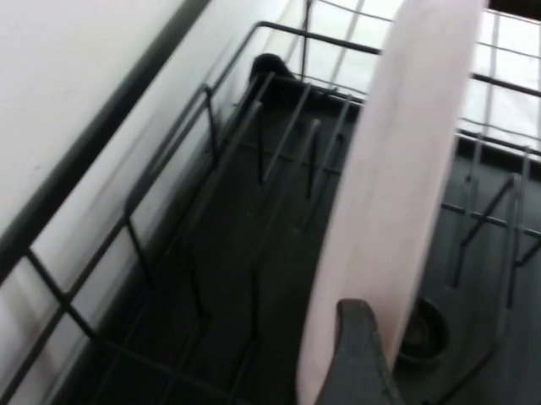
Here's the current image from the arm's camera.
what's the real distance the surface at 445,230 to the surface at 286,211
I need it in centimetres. Somewhere around 9.4 centimetres.
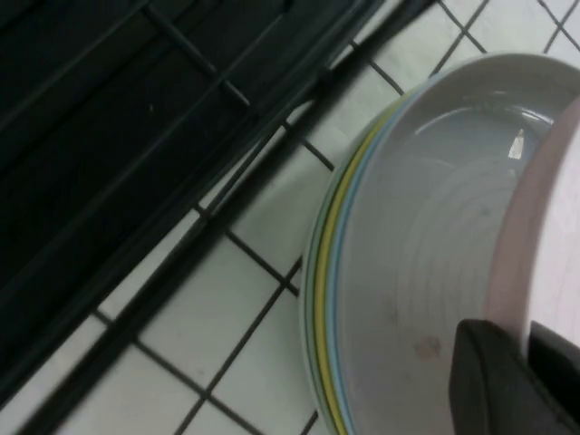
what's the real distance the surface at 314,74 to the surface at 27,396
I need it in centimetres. Somewhere around 14.9 centimetres.
